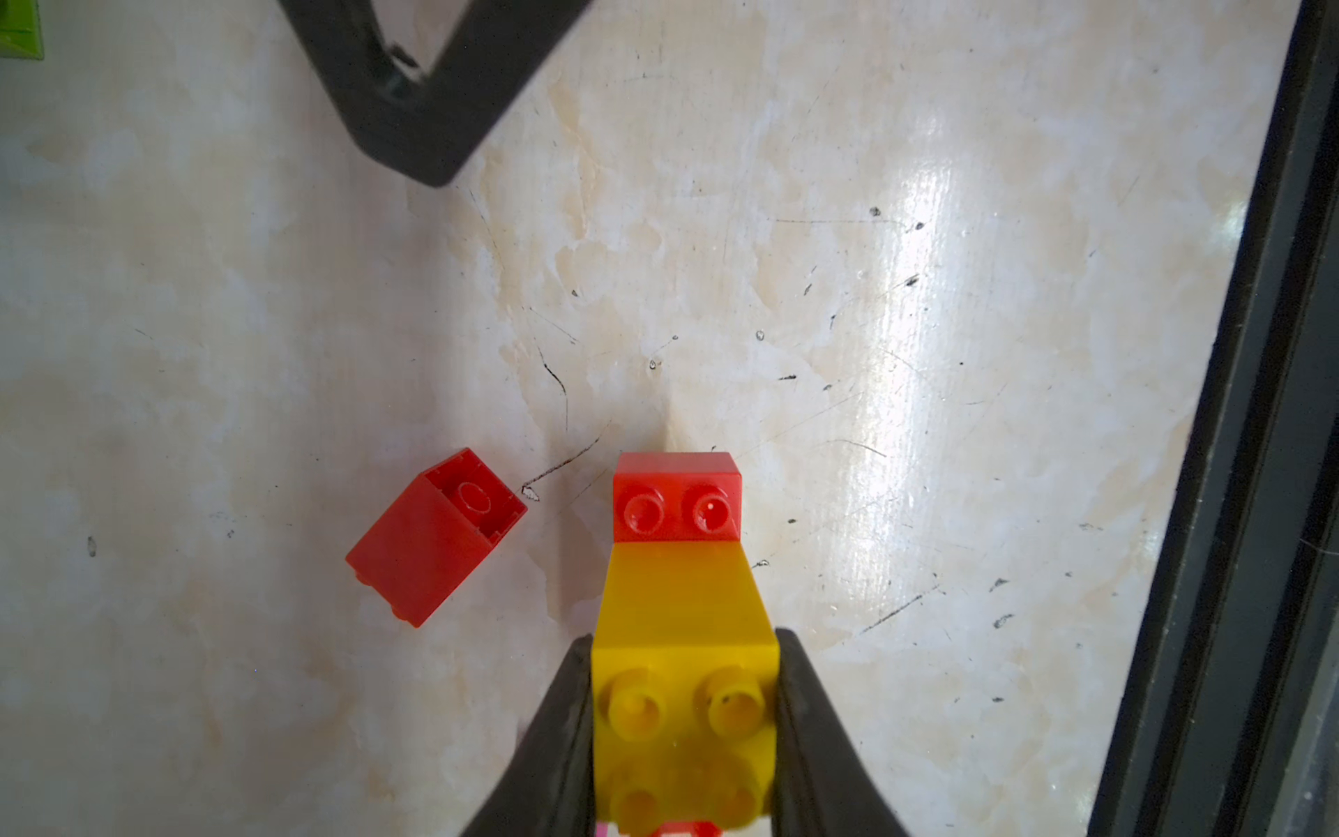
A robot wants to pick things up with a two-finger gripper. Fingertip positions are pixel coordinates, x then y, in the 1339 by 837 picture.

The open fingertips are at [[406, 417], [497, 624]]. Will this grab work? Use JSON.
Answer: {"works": true}

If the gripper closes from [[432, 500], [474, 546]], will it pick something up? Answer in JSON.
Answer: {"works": false, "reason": "too_narrow"}

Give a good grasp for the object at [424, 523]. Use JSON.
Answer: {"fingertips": [[398, 469], [508, 576]]}

